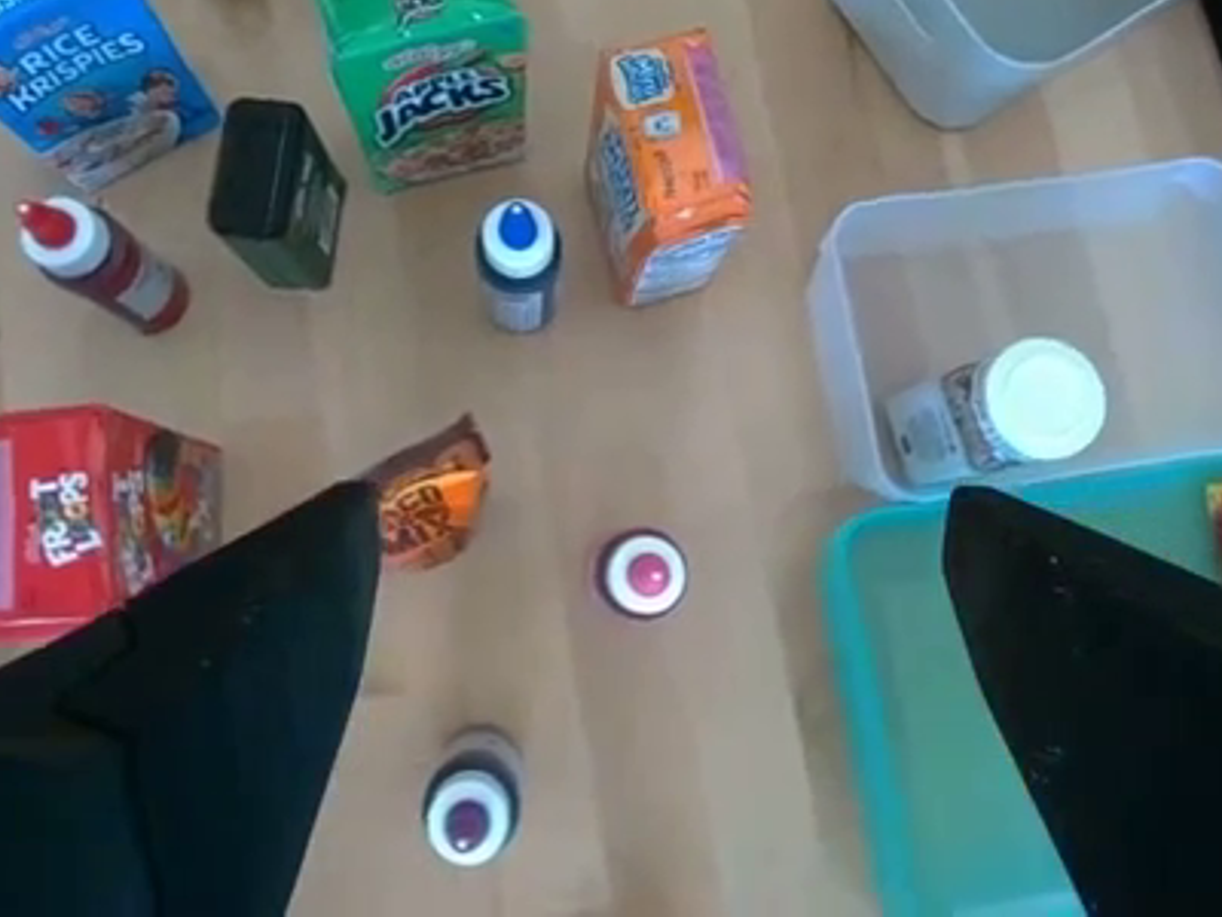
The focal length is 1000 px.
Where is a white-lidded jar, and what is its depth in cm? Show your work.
Position in the image: (1006, 414)
Opposite edges: (982, 362), (1016, 464)
Size in pixels = √((1016 - 982)² + (464 - 362)²) = 108 px
True size ≈ 3.8 cm
Distance from the camera = focal length · true size / size in pixels = 1000 · 3.8 / 108 = 35.2 cm
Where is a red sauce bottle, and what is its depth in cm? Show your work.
Position in the image: (77, 243)
Opposite edges: (82, 294), (121, 225)
Size in pixels = √((121 - 82)² + (294 - 225)²) = 79 px
True size ≈ 3.1 cm
Distance from the camera = focal length · true size / size in pixels = 1000 · 3.1 / 79 = 39.2 cm
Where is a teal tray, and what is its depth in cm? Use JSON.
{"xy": [960, 845], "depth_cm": 42.8}
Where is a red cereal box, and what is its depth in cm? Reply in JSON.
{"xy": [105, 484], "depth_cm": 32.6}
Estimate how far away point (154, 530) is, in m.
0.36
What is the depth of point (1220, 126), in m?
0.50
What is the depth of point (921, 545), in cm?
45.3
